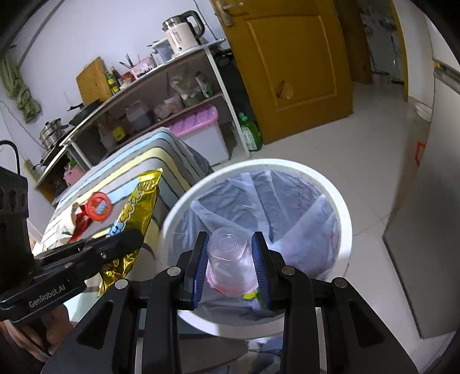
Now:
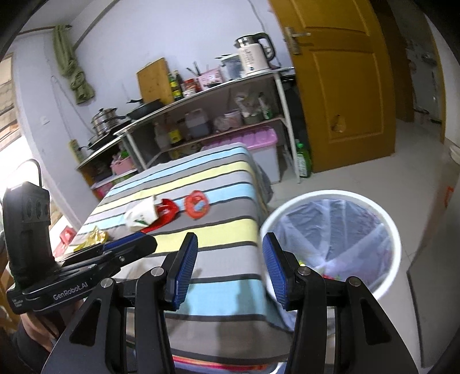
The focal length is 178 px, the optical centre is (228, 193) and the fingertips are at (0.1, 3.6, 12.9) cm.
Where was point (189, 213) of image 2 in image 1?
[93, 217]
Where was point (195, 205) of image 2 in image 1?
[97, 208]
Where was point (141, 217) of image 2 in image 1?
[65, 229]
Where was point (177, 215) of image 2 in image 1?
[90, 220]
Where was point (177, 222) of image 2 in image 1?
[91, 227]
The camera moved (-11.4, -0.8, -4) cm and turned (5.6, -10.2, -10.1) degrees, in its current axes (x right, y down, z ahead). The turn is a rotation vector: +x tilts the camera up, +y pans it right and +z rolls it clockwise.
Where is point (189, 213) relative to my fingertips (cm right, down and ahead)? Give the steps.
In image 1: (93, 217)
Lens distortion: too large to triangulate
Depth by eye ≈ 29.4 cm
Right of the camera ≈ -6.7 cm
Down from the camera ≈ 3.3 cm
From the fingertips = (right, down, depth) - fingertips = (-6.7, 3.3, 29.4) - (0.1, 3.6, 12.9) = (-6.8, -0.3, 16.5) cm
Between the fingers? no
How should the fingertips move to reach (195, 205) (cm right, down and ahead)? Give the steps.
In image 1: (97, 208)
Lens distortion: too large to triangulate
Depth by eye ≈ 30.1 cm
Right of the camera = (x - centre x) * depth / focal length = (195 - 228) * 30.1 / 178 = -5.6 cm
Down from the camera = (y - centre y) * depth / focal length = (205 - 193) * 30.1 / 178 = 2.0 cm
From the fingertips = (right, down, depth) - fingertips = (-5.6, 2.0, 30.1) - (0.1, 3.6, 12.9) = (-5.7, -1.6, 17.2) cm
Between the fingers? no
